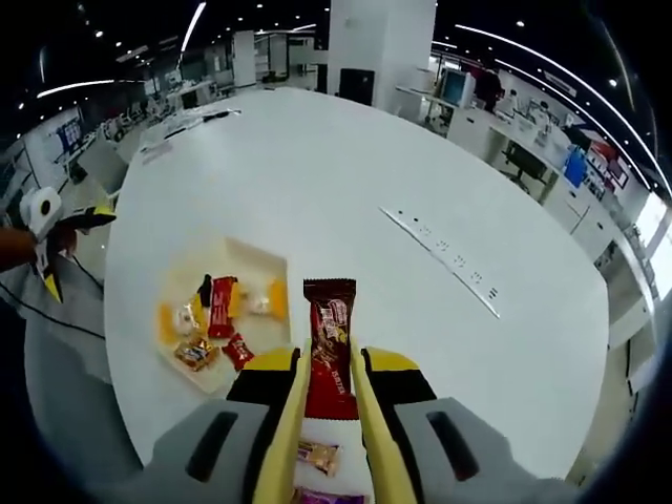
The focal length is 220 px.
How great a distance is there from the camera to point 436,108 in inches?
102.72

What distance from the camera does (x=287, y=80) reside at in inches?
176.70

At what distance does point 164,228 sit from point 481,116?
248.1 centimetres

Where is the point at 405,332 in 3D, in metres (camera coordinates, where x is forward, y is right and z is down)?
(0.265, 0.094, 0.103)

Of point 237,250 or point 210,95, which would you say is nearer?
point 237,250

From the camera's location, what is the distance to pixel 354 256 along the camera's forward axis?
0.34m

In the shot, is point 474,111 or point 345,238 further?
point 474,111

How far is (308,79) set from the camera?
4.41m

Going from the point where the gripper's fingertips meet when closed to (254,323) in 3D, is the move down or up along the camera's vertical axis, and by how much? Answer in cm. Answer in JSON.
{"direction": "down", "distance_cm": 3.3}

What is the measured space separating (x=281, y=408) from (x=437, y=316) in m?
0.28

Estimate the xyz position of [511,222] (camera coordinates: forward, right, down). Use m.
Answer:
(0.435, 0.465, -0.081)

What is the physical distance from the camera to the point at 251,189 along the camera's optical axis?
44.3cm

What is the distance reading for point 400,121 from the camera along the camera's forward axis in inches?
33.05

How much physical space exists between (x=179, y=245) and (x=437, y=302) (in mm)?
445

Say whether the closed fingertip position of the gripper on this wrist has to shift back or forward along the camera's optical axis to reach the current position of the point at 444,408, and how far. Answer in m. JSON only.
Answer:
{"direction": "back", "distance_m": 0.078}

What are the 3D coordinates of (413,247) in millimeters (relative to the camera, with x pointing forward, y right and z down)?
(360, 136, -10)

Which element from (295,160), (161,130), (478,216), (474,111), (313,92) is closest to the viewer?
(478,216)

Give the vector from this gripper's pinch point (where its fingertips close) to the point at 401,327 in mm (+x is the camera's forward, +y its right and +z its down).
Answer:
(142, 78, 41)

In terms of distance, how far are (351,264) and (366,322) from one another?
0.10 m

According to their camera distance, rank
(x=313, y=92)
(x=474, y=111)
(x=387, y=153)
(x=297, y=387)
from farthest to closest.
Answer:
(x=474, y=111) → (x=313, y=92) → (x=387, y=153) → (x=297, y=387)

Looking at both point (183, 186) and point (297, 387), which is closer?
point (297, 387)

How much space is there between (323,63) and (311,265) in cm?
369.2

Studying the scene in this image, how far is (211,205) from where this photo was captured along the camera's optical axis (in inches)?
16.06

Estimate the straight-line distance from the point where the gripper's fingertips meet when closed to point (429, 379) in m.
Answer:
0.18

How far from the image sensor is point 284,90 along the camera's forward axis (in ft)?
4.26

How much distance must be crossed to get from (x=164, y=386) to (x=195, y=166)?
573 mm

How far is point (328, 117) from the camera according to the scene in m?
0.80
